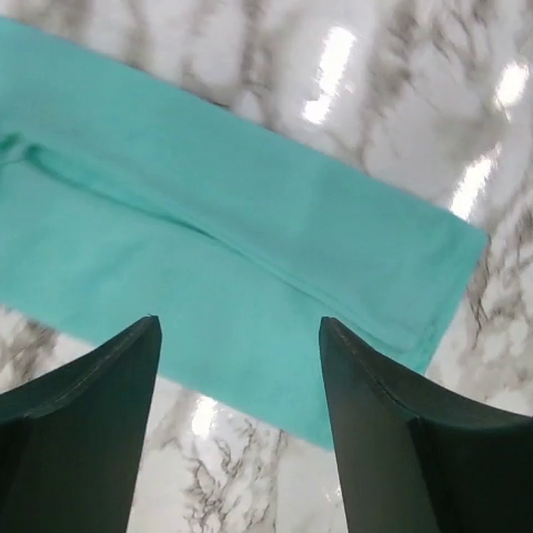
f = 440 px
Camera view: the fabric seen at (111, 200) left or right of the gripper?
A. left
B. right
A. left
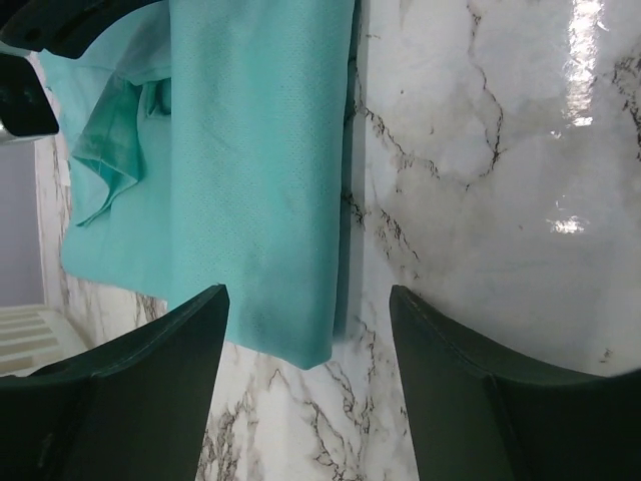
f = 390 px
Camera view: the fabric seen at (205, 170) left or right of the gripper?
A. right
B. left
B. left
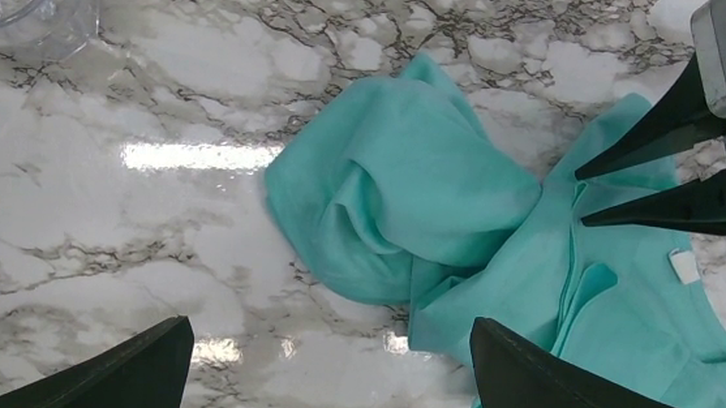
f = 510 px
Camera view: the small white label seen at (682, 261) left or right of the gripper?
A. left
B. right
B. right
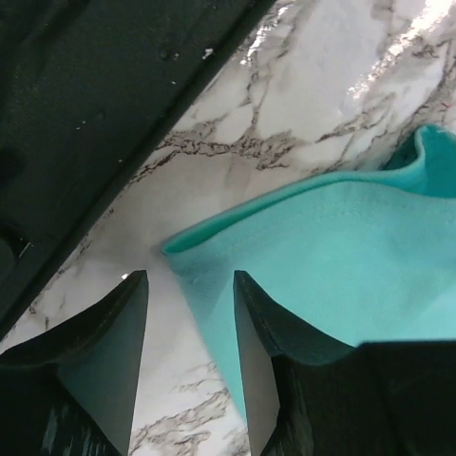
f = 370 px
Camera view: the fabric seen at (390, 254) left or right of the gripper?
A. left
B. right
B. right
